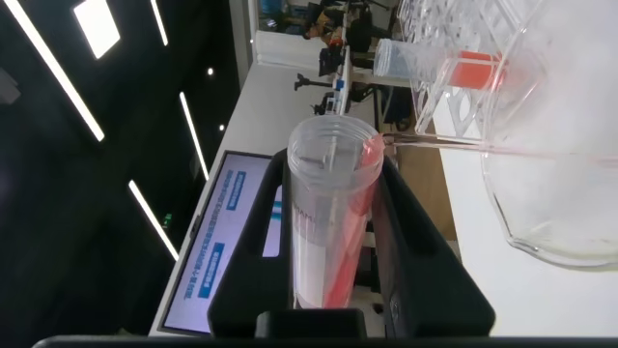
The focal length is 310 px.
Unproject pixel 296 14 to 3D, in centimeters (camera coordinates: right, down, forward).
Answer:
(-9.5, -231.3, 455.3)

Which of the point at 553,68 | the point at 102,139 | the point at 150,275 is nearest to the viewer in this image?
the point at 553,68

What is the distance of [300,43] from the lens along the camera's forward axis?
14.624 ft

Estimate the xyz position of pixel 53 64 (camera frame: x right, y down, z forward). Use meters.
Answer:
(-2.582, -1.122, 3.188)

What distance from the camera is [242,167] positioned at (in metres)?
3.503

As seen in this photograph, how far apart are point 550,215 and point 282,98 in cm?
435.9

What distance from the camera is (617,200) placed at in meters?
0.169

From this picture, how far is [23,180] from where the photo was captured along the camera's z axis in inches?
121.62

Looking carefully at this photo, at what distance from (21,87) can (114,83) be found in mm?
959

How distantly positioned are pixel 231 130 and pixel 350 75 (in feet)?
6.737

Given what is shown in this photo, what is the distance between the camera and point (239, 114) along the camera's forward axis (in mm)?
4197

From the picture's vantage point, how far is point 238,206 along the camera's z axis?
3.208m

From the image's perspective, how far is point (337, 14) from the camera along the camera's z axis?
12.307 ft

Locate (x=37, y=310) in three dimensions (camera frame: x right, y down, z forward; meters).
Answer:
(-2.858, 1.477, 3.314)

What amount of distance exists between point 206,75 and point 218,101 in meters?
0.492

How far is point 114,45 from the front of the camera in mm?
3756

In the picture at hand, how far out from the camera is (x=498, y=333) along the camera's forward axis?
251mm

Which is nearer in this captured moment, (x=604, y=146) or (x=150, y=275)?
(x=604, y=146)

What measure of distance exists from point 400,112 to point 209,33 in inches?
145.98

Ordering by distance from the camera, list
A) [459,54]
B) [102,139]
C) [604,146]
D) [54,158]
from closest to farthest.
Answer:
1. [604,146]
2. [459,54]
3. [54,158]
4. [102,139]

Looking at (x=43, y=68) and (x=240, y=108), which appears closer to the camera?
(x=43, y=68)

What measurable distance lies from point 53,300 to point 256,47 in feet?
13.370

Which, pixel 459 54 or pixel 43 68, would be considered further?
pixel 43 68
